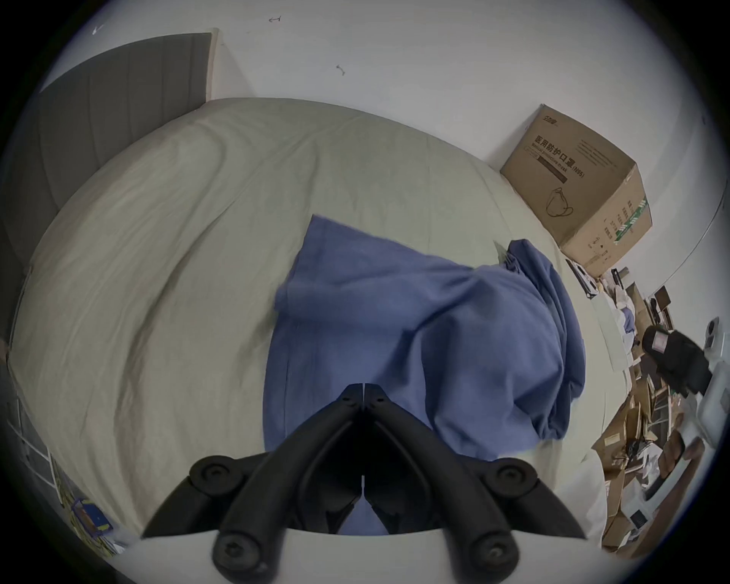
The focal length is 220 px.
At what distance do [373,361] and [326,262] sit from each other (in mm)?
101

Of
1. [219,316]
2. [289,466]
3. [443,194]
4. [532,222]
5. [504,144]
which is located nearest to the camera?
[289,466]

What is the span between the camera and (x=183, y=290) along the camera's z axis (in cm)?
14.7

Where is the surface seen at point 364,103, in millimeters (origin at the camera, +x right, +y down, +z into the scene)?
(-4, -813, 695)

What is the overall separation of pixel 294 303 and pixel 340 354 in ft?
0.17

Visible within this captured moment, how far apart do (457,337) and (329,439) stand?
125 millimetres

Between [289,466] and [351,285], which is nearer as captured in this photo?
[289,466]

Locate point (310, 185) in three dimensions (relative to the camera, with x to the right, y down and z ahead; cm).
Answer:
(-7.7, -15.2, 27.5)

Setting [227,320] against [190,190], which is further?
[190,190]

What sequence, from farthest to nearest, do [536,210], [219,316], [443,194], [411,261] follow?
[536,210] > [443,194] > [411,261] > [219,316]

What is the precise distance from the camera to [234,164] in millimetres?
262

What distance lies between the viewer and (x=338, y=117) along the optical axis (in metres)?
0.54

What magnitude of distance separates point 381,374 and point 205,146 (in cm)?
48.6

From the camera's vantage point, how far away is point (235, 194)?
0.23m

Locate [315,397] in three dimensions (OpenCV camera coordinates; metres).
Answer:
(-0.035, 0.074, 0.138)

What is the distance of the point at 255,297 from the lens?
168mm

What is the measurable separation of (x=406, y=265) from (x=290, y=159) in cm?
27.4

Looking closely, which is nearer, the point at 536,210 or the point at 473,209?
the point at 473,209

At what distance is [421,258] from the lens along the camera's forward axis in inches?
9.61

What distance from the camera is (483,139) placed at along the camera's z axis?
0.79 metres

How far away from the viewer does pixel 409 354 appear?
16.0 centimetres

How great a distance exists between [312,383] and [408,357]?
74 millimetres

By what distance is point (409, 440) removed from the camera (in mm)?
62
